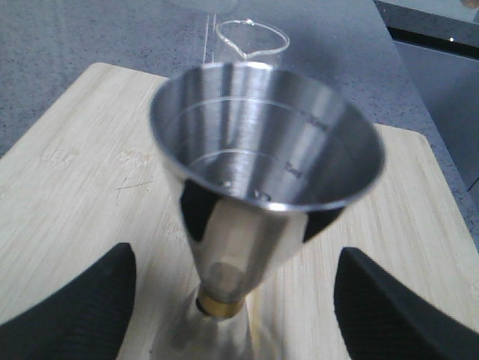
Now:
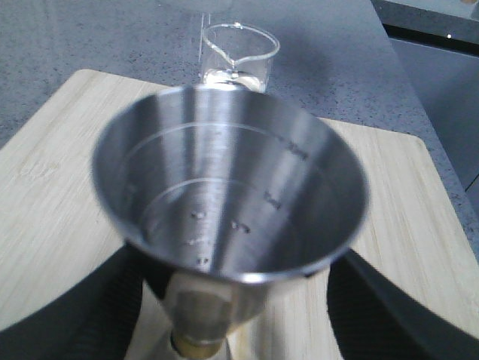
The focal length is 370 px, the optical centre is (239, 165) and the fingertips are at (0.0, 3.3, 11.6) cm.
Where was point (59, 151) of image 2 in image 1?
[78, 138]
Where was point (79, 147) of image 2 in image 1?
[97, 135]
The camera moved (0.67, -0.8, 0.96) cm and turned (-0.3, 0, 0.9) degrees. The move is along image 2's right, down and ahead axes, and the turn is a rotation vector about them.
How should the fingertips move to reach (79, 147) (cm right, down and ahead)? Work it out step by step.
Match in image 1: (97, 135)
Lens distortion: small
Without the rotation = (97, 135) rotated by (0.3, 0, -0.9) degrees = (96, 135)
Shift in x = 96 − 79 = 17 px
Pixels from centre = 96 − 239 = -143 px
Depth = (focal length × move right − pixels from centre × move ahead) / shift = (370 × 0.67 − (-143) × 0.96) / 17 = (247.9 − (-137.28)) / 17 = 385.18 / 17 = 22.7 cm
Right of the camera = (x − centre x) × depth / focal length = (79 − 239) × 22.7 / 370 = -9.8 cm
Down from the camera = (y − centre y) × depth / focal length = (147 − 165) × 22.7 / 370 = -1.1 cm
Offset = (right, down, depth) − fingertips = (-9.8, -1.1, 22.7) − (0.0, 3.3, 11.6) = (-9.8, -4.4, 11.1) cm
Between the fingers? no
